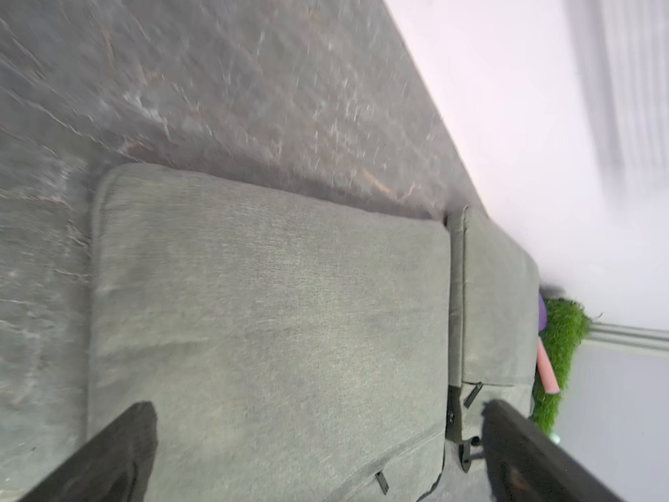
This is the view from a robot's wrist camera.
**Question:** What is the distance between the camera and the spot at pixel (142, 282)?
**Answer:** Close to 17.6 centimeters.

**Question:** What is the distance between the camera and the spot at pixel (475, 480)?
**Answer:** Close to 57.1 centimeters.

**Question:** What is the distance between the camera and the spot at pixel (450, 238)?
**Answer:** Close to 44.5 centimeters.

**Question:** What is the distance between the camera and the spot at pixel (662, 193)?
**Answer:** Close to 50.7 centimeters.

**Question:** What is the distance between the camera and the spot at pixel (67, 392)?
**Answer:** Close to 17.4 centimeters.

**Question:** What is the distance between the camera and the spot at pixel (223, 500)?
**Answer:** Close to 20.1 centimeters.

